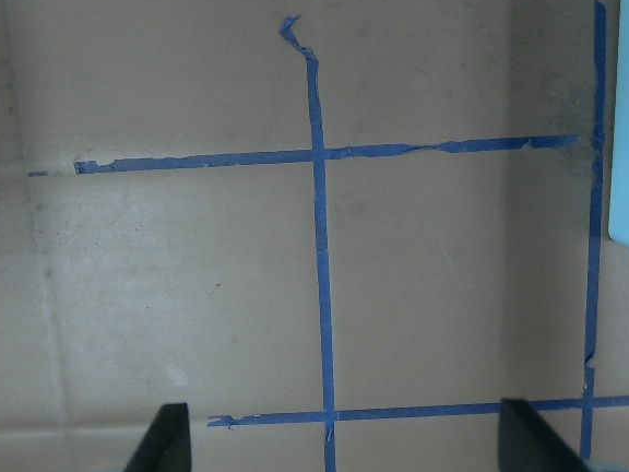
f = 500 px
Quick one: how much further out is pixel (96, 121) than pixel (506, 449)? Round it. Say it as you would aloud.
Twenty-eight centimetres.
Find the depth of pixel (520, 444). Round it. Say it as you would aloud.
Thirteen centimetres.
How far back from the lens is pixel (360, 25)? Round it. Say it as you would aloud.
Forty-one centimetres.
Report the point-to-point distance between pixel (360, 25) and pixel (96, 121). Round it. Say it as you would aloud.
Twenty-four centimetres.
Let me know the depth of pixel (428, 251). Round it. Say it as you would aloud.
Forty-five centimetres.
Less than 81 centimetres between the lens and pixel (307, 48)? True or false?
True.
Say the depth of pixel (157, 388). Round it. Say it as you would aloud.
Forty-seven centimetres.
